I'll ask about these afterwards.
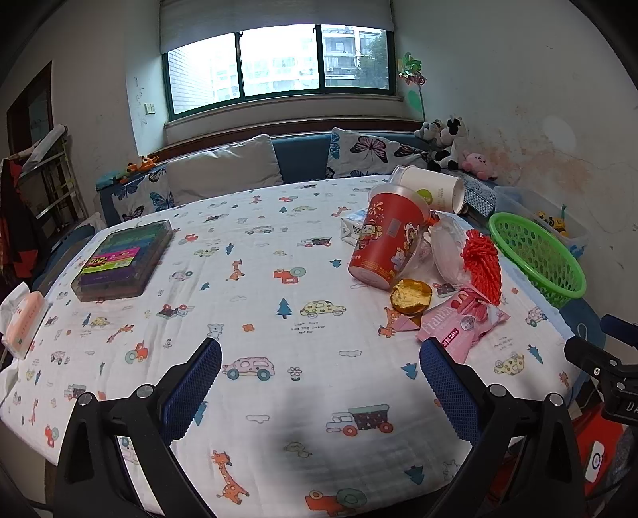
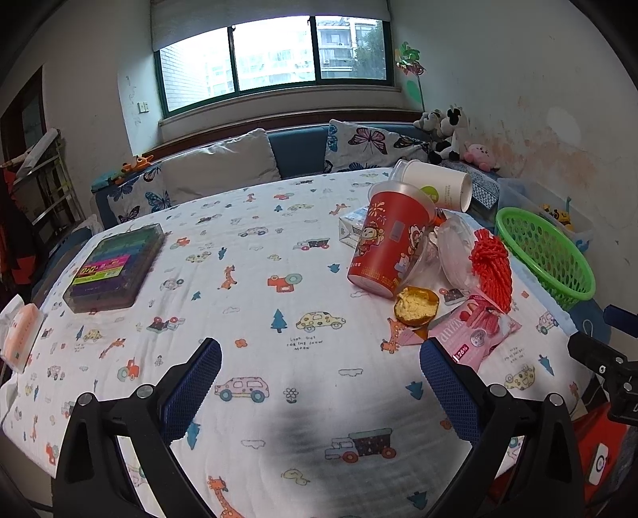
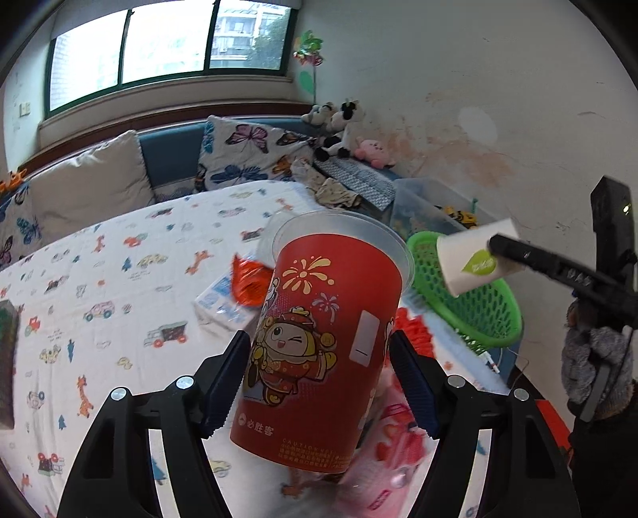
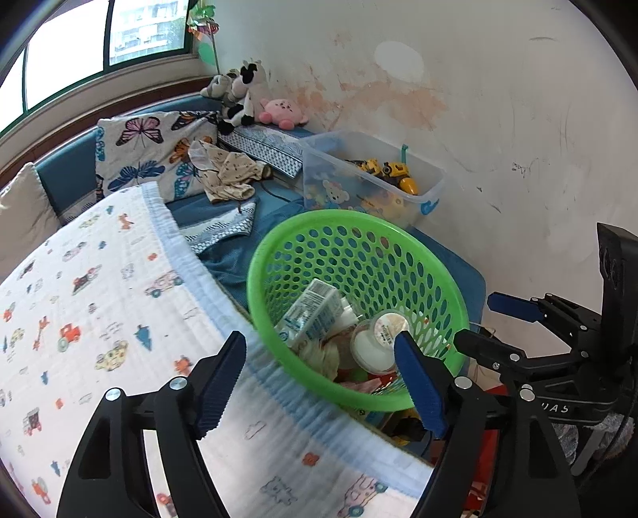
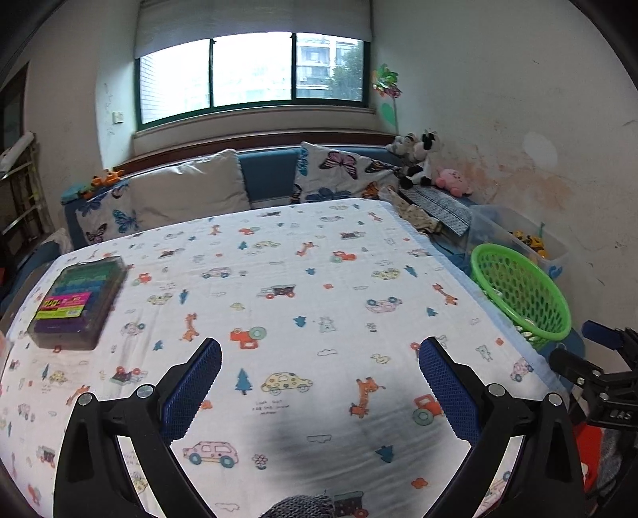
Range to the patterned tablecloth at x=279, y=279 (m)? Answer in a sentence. The estimated depth of the patterned tablecloth at x=279, y=279 from the camera is 0.380m.
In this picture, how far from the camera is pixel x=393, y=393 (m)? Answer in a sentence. The estimated depth of pixel x=393, y=393 from the camera is 0.225m.
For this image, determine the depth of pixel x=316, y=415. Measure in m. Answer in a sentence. The z-distance from the camera to pixel x=316, y=415 is 0.208m.
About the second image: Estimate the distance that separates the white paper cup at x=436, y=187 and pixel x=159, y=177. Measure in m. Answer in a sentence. The segment joining the white paper cup at x=436, y=187 and pixel x=159, y=177 has a length of 1.331m.
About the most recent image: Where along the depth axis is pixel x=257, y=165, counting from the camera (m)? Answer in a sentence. The distance between the lens and pixel x=257, y=165 is 1.190m.
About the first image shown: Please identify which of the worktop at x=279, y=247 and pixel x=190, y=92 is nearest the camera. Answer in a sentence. Of the worktop at x=279, y=247 and pixel x=190, y=92, nearest the camera position is the worktop at x=279, y=247.
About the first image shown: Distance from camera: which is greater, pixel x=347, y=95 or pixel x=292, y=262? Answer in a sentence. Between pixel x=347, y=95 and pixel x=292, y=262, the greater distance from the camera belongs to pixel x=347, y=95.
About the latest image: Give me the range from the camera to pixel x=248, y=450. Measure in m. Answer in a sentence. Seen from the camera, pixel x=248, y=450 lies at a depth of 0.174m.
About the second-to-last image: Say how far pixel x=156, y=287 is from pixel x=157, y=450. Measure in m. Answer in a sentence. Between pixel x=156, y=287 and pixel x=157, y=450, the distance is 0.177m.
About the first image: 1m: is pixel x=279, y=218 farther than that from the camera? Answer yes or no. no
